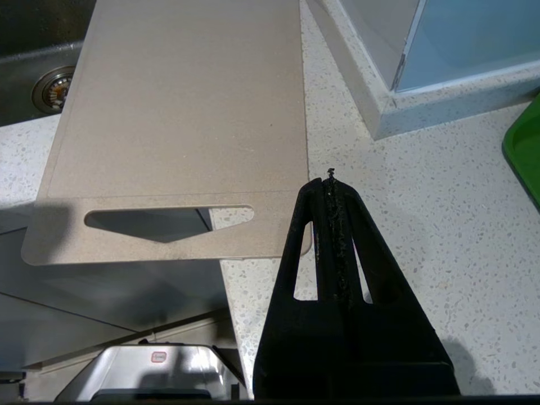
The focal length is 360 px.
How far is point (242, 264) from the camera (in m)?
0.302
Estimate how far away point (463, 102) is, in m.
0.359
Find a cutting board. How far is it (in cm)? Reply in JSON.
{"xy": [179, 112], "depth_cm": 38.6}
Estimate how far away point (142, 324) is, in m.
0.987
